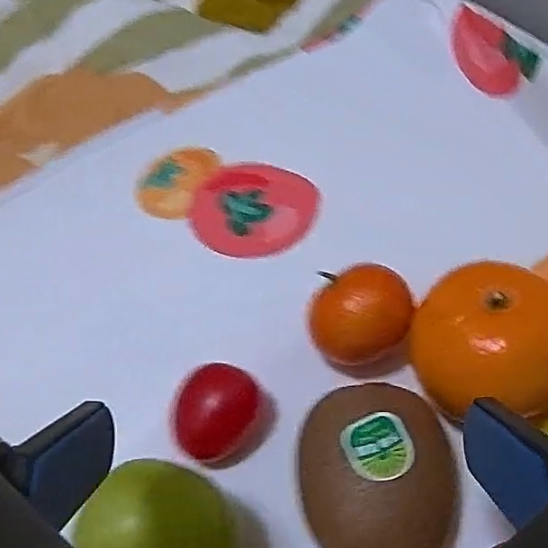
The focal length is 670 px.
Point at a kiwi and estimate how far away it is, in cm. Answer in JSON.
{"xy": [378, 486], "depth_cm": 18.3}
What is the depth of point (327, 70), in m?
0.37
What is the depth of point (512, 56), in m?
0.32
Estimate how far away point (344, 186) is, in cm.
31.2
